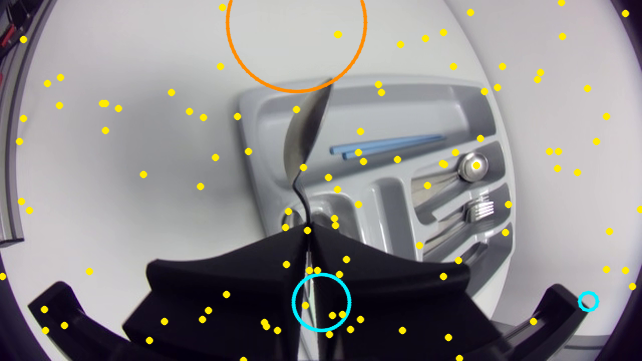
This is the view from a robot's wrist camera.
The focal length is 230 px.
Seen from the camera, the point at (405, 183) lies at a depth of 187 mm.
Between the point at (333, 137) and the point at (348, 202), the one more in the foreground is the point at (348, 202).
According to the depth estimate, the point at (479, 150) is 283 mm from the camera.
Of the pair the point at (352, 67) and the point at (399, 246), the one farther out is the point at (352, 67).
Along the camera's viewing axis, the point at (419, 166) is 194 mm out.
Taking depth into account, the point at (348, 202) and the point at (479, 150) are 262 mm apart.
